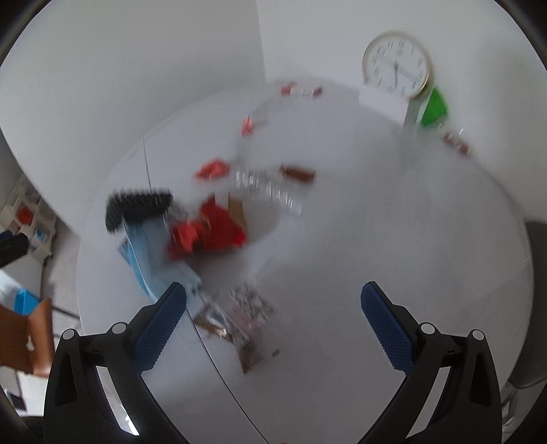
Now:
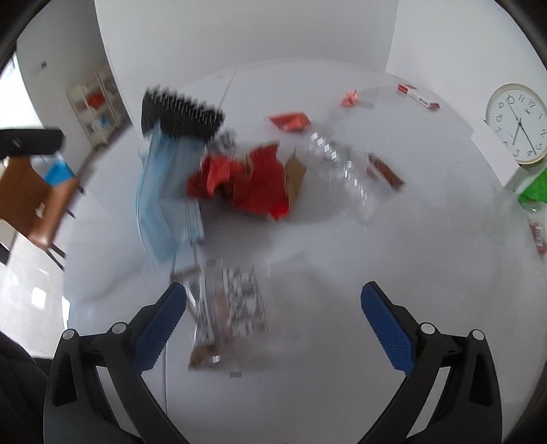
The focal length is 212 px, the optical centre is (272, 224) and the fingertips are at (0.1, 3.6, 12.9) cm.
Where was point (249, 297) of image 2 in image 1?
[253, 299]
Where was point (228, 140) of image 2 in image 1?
[177, 208]
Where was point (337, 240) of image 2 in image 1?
[287, 239]
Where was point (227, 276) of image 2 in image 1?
[232, 295]
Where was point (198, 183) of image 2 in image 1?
[176, 248]
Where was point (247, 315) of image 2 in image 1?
[259, 309]
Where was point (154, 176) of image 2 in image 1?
[141, 259]
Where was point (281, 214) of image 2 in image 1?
[242, 241]
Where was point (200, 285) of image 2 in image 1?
[219, 311]
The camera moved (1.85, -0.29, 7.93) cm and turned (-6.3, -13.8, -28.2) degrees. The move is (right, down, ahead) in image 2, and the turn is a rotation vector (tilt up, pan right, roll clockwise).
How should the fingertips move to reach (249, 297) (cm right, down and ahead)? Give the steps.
Match in image 1: (253, 299)
Lens distortion: small
With the camera's turn undone = (253, 299) rotated by (6.3, 13.8, 28.2) degrees = (276, 269)
Parallax in y = 269 - 297 = -28 px
Pixels from centre = 269 - 224 = 45 px
Depth = (focal length · move down - pixels from centre · move ahead) / parallax = (212 · (-0.29) - 45 · 7.93) / (-28) = (-61.48 - 356.85) / (-28) = -418.33 / (-28) = 14.9 cm
Right of the camera ≈ -1.7 cm
Down from the camera ≈ 5.5 cm
From the fingertips = (right, down, depth) - fingertips = (-1.7, 5.5, 14.9) - (0.1, 3.6, 12.9) = (-1.8, 1.9, 2.0) cm
Between the fingers? no
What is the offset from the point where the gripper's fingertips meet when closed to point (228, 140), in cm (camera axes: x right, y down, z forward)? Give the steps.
Match in image 1: (177, 208)
Lens distortion: too large to triangulate
Depth by eye ≈ 23.4 cm
Right of the camera ≈ -5.3 cm
Down from the camera ≈ -10.0 cm
From the fingertips = (right, down, depth) - fingertips = (-5.3, -10.0, 23.4) - (0.1, 3.6, 12.9) = (-5.4, -13.6, 10.5) cm
Between the fingers? no
